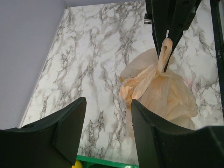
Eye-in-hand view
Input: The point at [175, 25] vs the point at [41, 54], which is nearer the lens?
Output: point at [175, 25]
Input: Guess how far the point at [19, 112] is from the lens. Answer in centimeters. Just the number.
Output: 55.4
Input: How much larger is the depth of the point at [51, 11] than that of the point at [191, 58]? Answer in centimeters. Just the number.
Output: 18.6
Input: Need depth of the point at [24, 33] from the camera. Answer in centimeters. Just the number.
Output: 54.5
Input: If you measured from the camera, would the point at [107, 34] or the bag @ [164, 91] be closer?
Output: bag @ [164, 91]
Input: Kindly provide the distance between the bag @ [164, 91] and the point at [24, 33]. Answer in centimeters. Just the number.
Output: 58.3
